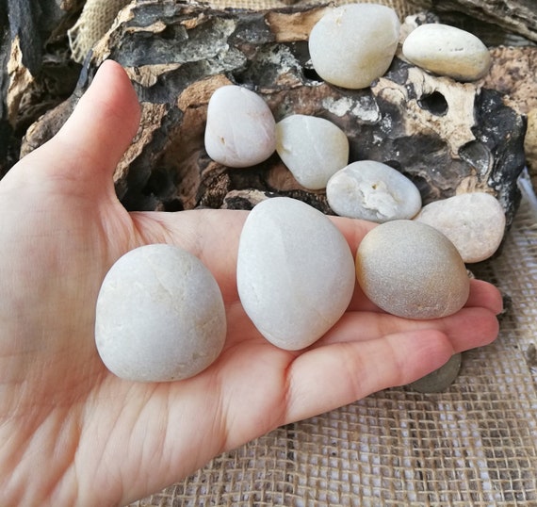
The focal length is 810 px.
The picture puts the beige pebble at pixel [412, 270] at a depth of 26.0 cm.
The nearer to the camera, of the small white pebble at pixel [372, 192] and the round beach stone at pixel [293, 272], is the round beach stone.
The length of the small white pebble at pixel [372, 192] is about 3.6 cm.
The breadth of the round beach stone at pixel [293, 272] is about 3.7 cm.
To grasp the beige pebble at pixel [412, 270], the gripper must open about 3.1 cm.
